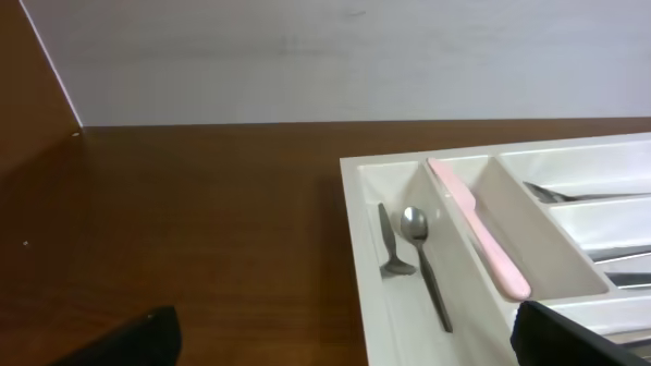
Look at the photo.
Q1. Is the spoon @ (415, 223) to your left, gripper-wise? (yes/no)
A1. No

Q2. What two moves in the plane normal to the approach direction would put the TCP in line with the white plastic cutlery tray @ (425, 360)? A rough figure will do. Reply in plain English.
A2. Needs 2 inches to the right and 6 inches down to point at the white plastic cutlery tray.

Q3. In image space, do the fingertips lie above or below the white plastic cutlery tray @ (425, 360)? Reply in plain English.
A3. In the picture, the fingertips are above the white plastic cutlery tray @ (425, 360).

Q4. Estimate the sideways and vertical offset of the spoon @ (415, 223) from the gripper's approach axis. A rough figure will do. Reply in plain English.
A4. To line the gripper up with the spoon @ (415, 223) in its own frame, it should move 3 inches to the right and 5 inches down.

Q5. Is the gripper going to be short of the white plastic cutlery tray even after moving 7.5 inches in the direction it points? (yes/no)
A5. No

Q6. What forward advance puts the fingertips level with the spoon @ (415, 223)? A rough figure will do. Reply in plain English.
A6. 10 inches or so.

